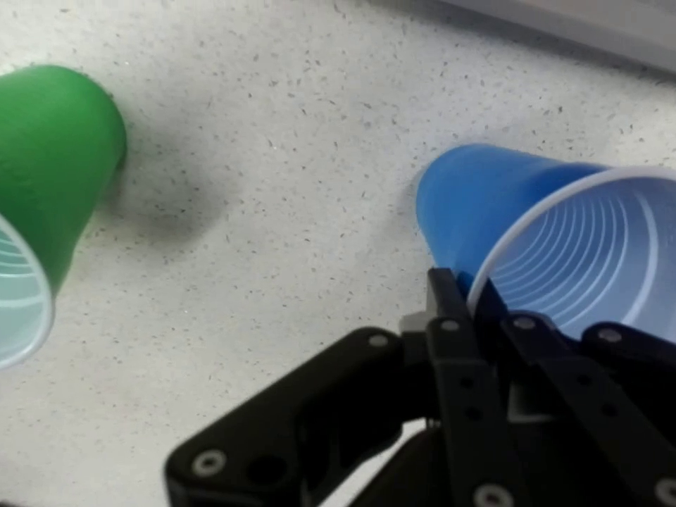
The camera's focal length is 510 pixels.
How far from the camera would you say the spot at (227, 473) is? 0.082 metres.
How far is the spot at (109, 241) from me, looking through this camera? 0.301 metres.
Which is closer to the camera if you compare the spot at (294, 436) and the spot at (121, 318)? The spot at (294, 436).
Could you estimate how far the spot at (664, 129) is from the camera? 0.250 metres.
